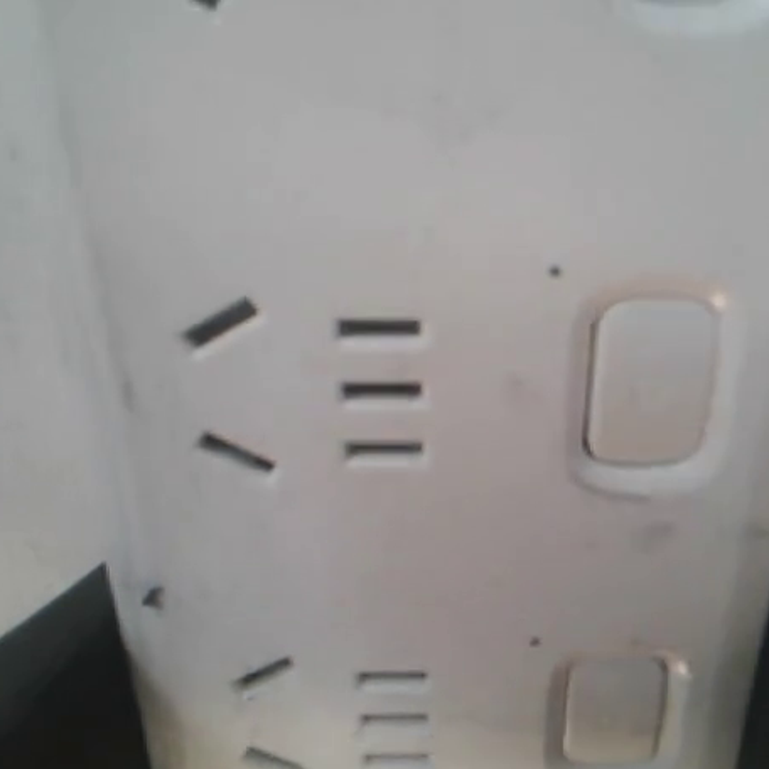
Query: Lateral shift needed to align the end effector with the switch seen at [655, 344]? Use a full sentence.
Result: The off-center distance of the switch seen at [655, 344] from the gripper centerline is 1.4 cm to the right.
